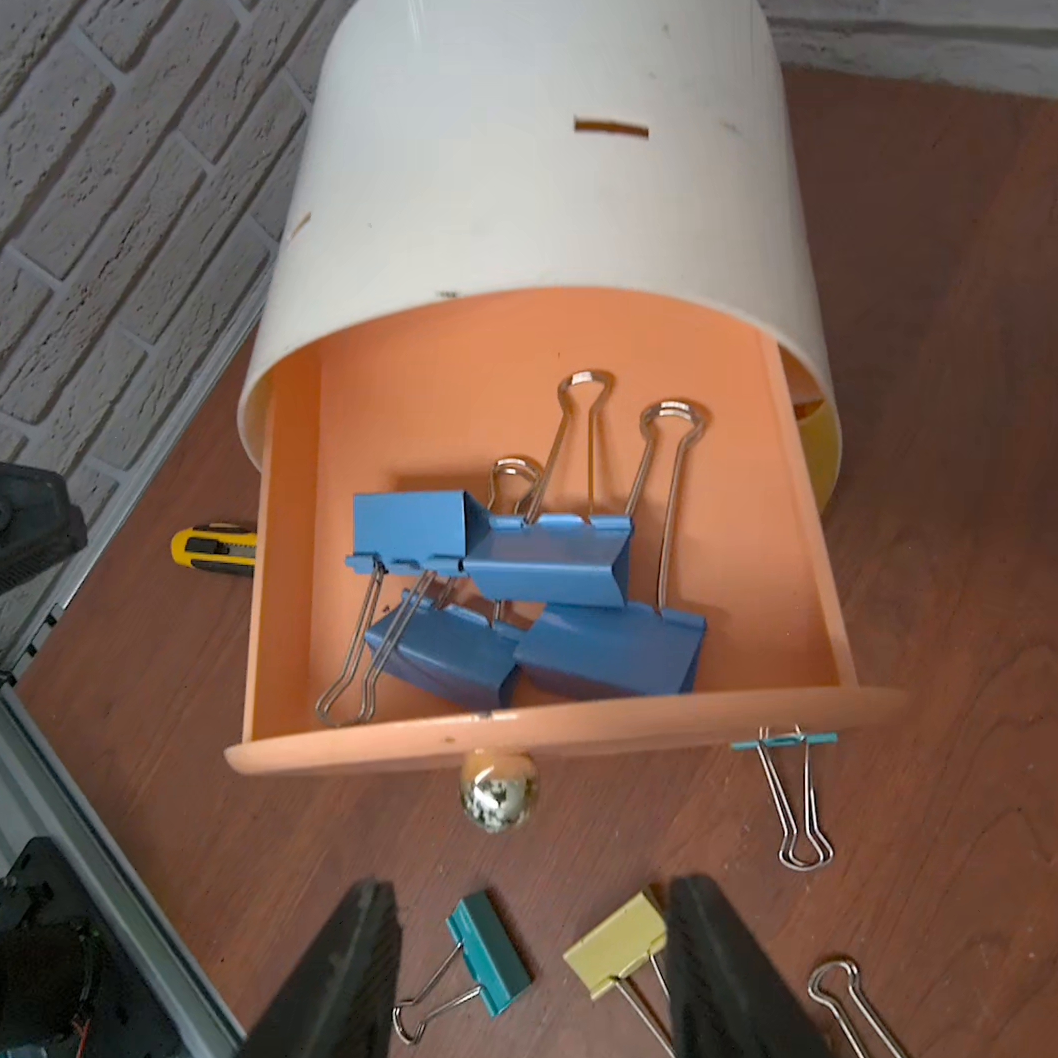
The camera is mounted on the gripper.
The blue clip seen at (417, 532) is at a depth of 23.1 centimetres.
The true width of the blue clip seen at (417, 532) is 2.6 centimetres.
